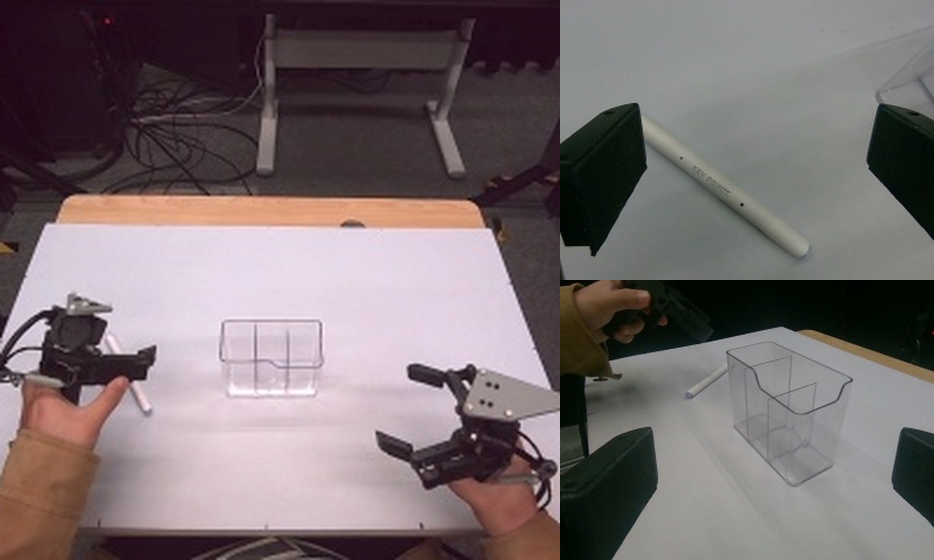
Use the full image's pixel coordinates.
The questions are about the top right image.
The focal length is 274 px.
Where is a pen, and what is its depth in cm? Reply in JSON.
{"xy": [723, 189], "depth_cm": 17.5}
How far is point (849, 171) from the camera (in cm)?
19.3
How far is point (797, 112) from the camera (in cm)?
20.8
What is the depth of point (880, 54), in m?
0.232
